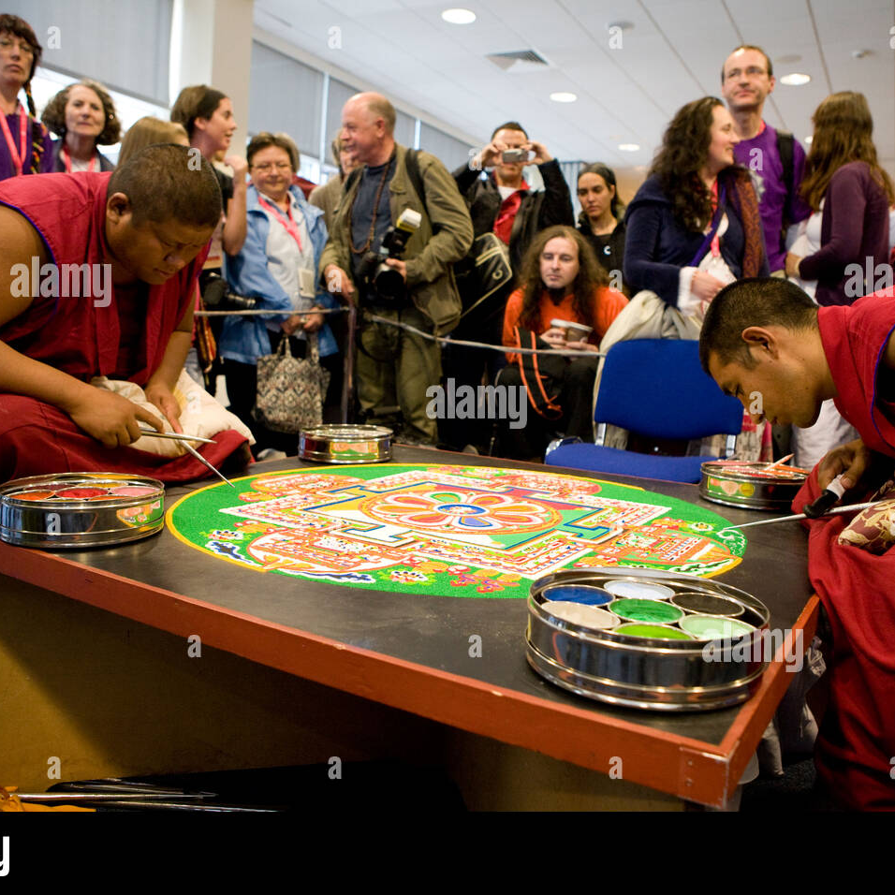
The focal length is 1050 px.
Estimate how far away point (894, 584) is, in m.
1.737
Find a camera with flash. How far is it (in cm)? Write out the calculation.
Position in the image: (379, 268)
Endpoints: (374, 302), (408, 209)
Span in the image = sqrt((408 - 374)^2 + (302 - 209)^2) = 99 px
Physical span: about 36.8 cm
Distance from the camera = focal length * physical span / span in the image = 1050 * 36.8 / 99 = 390.3 cm
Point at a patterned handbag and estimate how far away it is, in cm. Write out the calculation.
Position in the image: (290, 388)
Endpoints: (280, 432), (310, 332)
Span in the image = sqrt((310 - 280)^2 + (432 - 332)^2) = 104 px
Physical span: about 37.9 cm
Distance from the camera = focal length * physical span / span in the image = 1050 * 37.9 / 104 = 382.6 cm
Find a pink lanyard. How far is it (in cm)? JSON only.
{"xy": [8, 134], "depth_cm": 351.8}
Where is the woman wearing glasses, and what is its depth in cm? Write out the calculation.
Position in the image: (274, 282)
Endpoints: (270, 447), (282, 136)
Span in the image = sqrt((282 - 270)^2 + (447 - 136)^2) = 311 px
Physical span: about 119.6 cm
Distance from the camera = focal length * physical span / span in the image = 1050 * 119.6 / 311 = 403.8 cm
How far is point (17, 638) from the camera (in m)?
1.901
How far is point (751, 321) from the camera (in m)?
2.153
